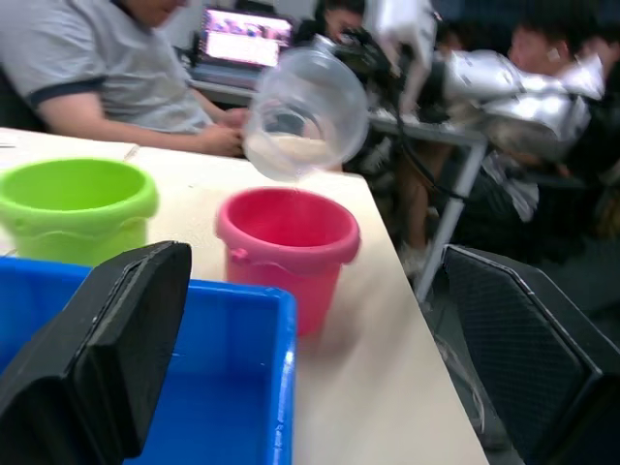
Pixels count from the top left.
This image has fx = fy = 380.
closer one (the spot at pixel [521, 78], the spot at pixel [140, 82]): the spot at pixel [521, 78]
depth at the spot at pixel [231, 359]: 26 centimetres
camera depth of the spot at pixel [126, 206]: 29 centimetres
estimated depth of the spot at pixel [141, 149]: 73 centimetres
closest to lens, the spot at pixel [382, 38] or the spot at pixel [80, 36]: the spot at pixel [382, 38]
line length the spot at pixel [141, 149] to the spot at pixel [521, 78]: 64 centimetres
